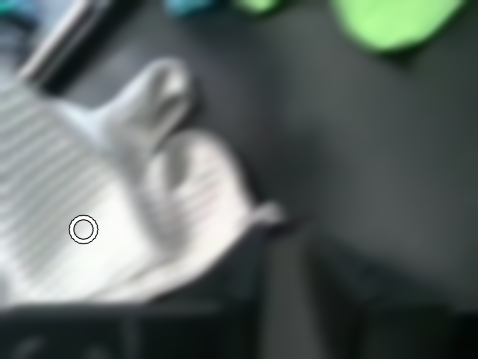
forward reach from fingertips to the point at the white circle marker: 60 mm
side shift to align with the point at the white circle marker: 105 mm left
